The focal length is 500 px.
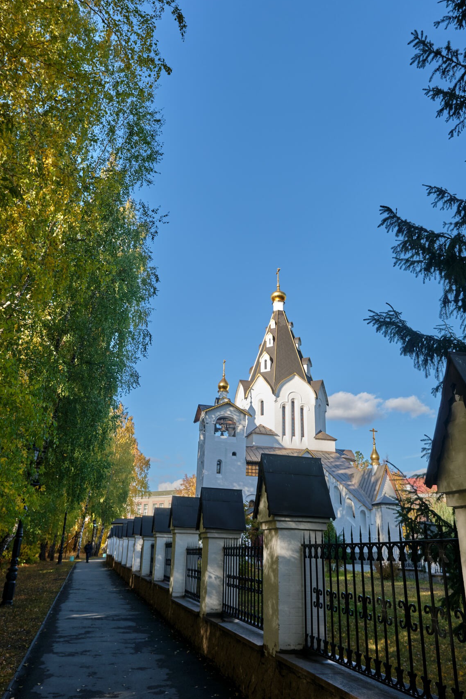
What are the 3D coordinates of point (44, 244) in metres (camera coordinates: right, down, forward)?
(-3.35, -1.87, 8.84)

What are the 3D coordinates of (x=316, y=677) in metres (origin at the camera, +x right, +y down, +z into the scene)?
(0.64, 2.54, 3.99)

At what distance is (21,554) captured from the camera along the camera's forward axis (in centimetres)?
2316

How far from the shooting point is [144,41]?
590cm

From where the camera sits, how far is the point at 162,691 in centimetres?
562

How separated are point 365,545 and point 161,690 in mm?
3514

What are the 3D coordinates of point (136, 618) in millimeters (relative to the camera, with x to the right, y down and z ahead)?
(-2113, 5895, 11146)

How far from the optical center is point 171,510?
10.8 m

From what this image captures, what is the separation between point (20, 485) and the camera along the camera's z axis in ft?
24.5

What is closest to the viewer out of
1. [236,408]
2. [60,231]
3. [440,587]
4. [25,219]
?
[25,219]

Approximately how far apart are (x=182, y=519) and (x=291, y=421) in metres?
38.6

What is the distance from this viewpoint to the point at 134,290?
14.0 m

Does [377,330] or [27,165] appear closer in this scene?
[27,165]

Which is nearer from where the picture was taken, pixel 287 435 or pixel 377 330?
pixel 377 330

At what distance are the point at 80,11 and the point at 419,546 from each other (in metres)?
8.05

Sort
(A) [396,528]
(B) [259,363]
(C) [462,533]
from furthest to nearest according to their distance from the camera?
(B) [259,363] > (A) [396,528] > (C) [462,533]

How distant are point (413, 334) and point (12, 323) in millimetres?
6051

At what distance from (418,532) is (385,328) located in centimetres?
347

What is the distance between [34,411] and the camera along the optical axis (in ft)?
22.0

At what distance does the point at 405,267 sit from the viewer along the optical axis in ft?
27.3

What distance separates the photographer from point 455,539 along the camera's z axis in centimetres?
297

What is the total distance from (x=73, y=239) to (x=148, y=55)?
4.70 meters

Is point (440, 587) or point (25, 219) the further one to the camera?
point (440, 587)
